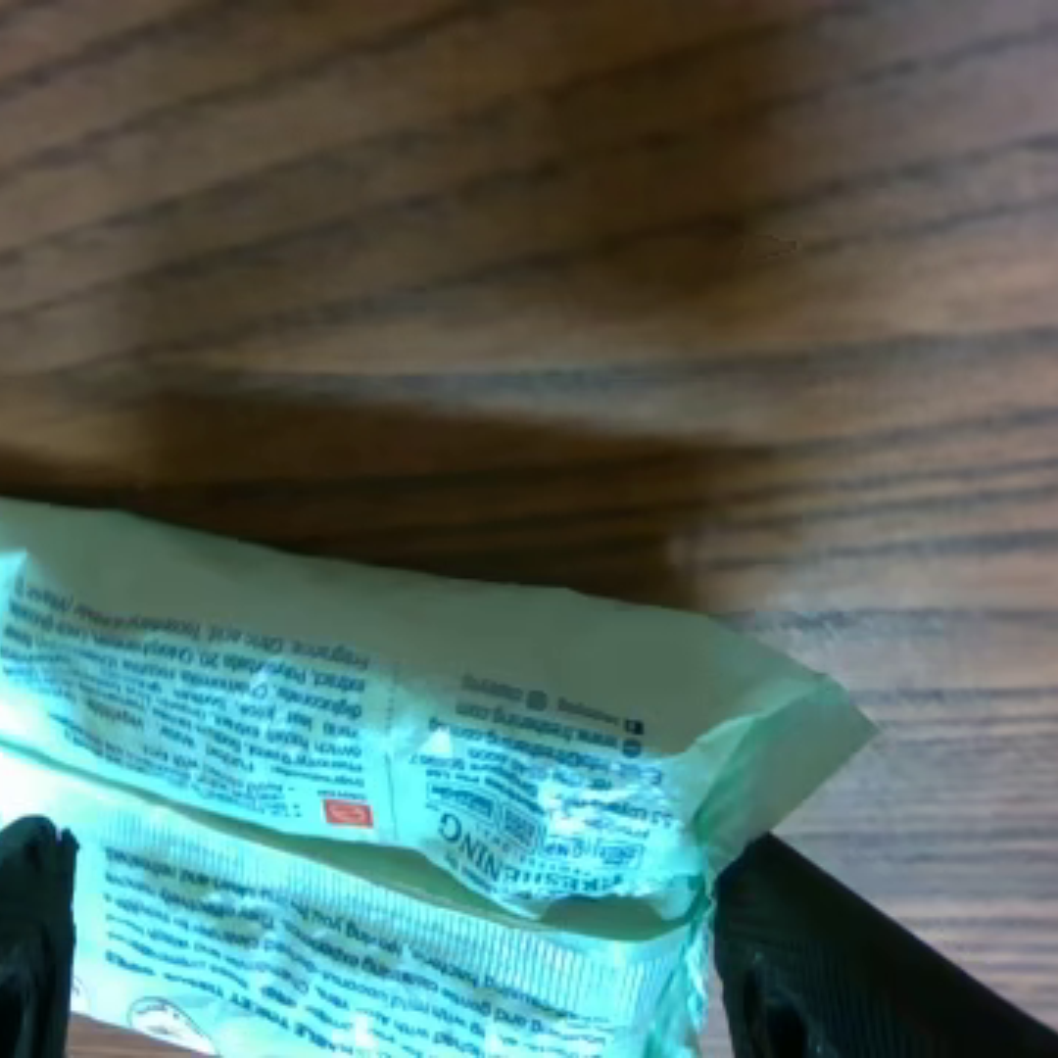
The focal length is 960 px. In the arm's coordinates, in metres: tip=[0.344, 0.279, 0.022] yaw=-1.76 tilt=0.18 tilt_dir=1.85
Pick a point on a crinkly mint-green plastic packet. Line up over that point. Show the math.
Crinkly mint-green plastic packet: at (553, 736)
Going straight down, the gripper lands at: (415, 874)
Gap right in the image ≈ 0.013 m
Gap up in the image ≈ 0.020 m
Image right, in the arm's axes = (cos(yaw), sin(yaw)) = (cos(-1.76), sin(-1.76)) = (-0.188, -0.982)
Image up, in the arm's axes = (-sin(yaw), cos(yaw)) = (0.982, -0.188)
Move = gap right × image right + gap up × image up = 0.013 × (-0.188, -0.982) + 0.020 × (0.982, -0.188) = (0.017, -0.017) m
Target = tip + move = (0.344, 0.279) + (0.017, -0.017) = (0.361, 0.262) m
Distance to move = √(0.017² + (-0.017)²) = 0.024 m
Lined up already (within 0.02 m)? 0.024 ≥ 0.02, so no
